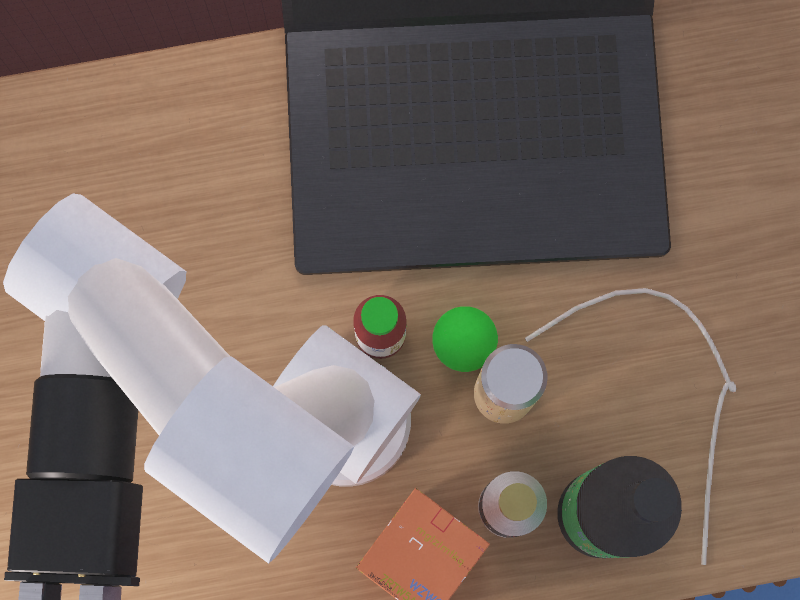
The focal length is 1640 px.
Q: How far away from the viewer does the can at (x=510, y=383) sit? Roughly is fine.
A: Around 1.3 metres
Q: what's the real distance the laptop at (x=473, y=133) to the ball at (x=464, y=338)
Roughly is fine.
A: Around 0.2 metres
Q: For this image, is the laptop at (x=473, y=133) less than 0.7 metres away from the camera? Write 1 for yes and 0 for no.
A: 0
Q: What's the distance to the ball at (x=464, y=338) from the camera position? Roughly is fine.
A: Around 1.4 metres
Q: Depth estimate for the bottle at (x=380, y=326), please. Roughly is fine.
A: Around 1.3 metres
